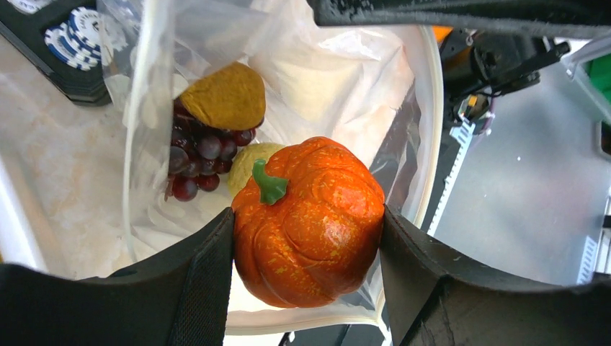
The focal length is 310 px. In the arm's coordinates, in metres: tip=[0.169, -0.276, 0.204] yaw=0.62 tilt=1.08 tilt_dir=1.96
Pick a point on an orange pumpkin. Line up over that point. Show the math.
Orange pumpkin: at (308, 203)
Spot straight below the gripper: (310, 213)
Offset right in the picture ~ -0.013 m
Offset up in the picture ~ 0.002 m
Picture right, in the arm's axes = (cos(yaw), sin(yaw)) = (cos(0.62), sin(0.62)) = (0.814, 0.581)
Picture up, in the arm's axes = (-sin(yaw), cos(yaw)) = (-0.581, 0.814)
Move = offset right * picture right + offset up * picture up = -0.013 * (0.814, 0.581) + 0.002 * (-0.581, 0.814) = (-0.012, -0.006) m
Target = tip + move = (0.169, -0.276) + (-0.012, -0.006) = (0.157, -0.282) m
Length of the move = sqrt((-0.012)**2 + (-0.006)**2) = 0.013 m
Lined up already (within 0.02 m)? 0.013 < 0.02, so yes
